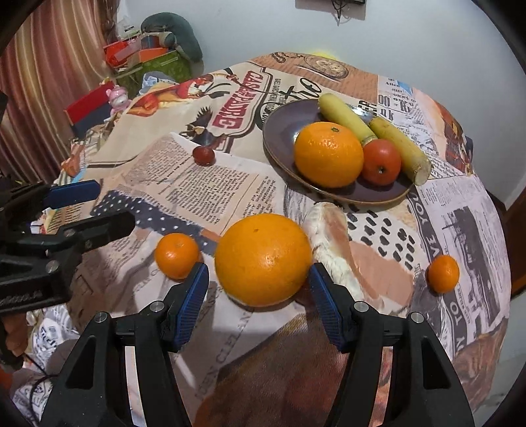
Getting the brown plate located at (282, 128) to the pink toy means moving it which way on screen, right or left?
Left

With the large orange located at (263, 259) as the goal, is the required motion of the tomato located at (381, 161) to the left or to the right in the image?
Left

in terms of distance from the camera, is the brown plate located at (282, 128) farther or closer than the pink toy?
Closer

